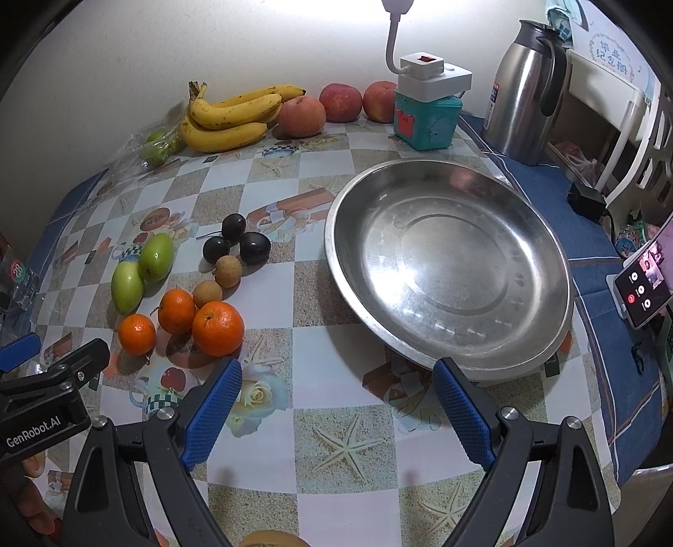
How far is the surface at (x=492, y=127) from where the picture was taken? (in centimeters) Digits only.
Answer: 32.2
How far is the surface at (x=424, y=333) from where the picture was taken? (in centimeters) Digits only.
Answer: 18.5
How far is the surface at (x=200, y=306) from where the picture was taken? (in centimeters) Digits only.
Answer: 18.7
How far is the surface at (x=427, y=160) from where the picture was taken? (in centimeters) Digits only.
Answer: 24.6
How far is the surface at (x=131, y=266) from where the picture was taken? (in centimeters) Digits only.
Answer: 19.6
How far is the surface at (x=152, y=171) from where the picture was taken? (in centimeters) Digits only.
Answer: 34.2
